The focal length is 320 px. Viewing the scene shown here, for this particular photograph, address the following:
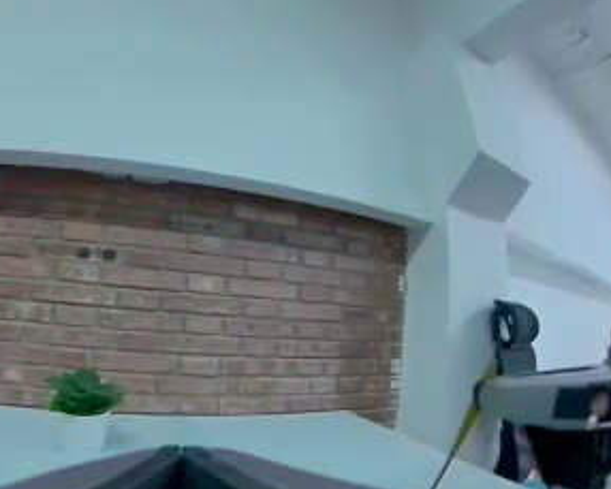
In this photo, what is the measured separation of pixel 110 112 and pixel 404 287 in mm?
1150

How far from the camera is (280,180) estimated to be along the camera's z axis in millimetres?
910

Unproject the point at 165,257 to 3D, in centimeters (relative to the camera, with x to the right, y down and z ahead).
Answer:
(-37.8, 3.0, 82.8)

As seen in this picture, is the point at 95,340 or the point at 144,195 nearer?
the point at 95,340

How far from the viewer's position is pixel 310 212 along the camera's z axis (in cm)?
111.0

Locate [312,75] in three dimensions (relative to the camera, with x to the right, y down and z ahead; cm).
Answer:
(4.8, -55.4, 106.0)

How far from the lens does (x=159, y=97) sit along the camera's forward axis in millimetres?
773

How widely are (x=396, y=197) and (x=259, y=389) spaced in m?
0.763

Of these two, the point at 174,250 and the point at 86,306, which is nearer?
the point at 86,306

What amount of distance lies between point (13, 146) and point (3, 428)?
67.9 centimetres

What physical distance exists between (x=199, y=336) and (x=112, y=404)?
37.3cm

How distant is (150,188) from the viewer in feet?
2.762

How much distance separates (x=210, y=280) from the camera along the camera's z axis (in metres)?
0.885

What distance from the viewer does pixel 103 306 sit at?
71.2cm

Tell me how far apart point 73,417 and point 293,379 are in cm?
67.6

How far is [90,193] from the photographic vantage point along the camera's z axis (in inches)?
29.46

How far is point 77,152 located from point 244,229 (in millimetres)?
518

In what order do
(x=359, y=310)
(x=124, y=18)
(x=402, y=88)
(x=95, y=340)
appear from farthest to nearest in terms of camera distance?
1. (x=402, y=88)
2. (x=359, y=310)
3. (x=124, y=18)
4. (x=95, y=340)

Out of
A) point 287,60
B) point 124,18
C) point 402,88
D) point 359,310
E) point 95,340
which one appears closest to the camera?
point 95,340

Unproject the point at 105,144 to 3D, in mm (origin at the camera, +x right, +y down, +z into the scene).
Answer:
(-465, -265, 676)

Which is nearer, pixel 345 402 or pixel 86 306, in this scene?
pixel 86 306

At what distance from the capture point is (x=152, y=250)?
813 millimetres

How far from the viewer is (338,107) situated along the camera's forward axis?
108.5 centimetres
